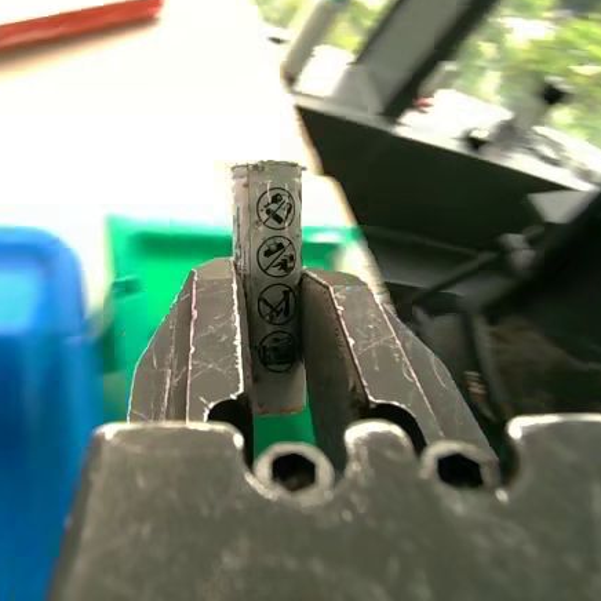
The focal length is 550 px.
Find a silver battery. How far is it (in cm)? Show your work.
Pixel: (268, 197)
Edges: (267, 161), (269, 412)
Size in pixels = √((269 - 267)² + (412 - 161)²) = 251 px
True size ≈ 4.6 cm
Distance from the camera = focal length · true size / size in pixels = 550 · 4.6 / 251 = 10.1 cm
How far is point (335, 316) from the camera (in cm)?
7.6
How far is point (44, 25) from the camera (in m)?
0.308
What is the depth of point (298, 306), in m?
0.097
